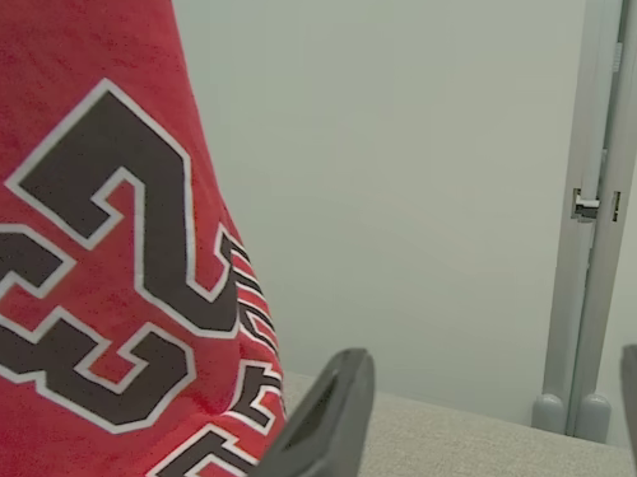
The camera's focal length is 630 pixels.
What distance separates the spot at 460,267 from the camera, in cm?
About 73.5 centimetres from the camera.
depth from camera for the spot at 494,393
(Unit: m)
Roughly 0.750 metres from the viewpoint.
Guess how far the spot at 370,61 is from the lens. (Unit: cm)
Roughly 73.3 centimetres.
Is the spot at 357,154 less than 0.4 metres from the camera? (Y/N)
N
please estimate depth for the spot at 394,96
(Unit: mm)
I'd say 729 millimetres.
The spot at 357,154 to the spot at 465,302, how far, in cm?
~21.8 centimetres
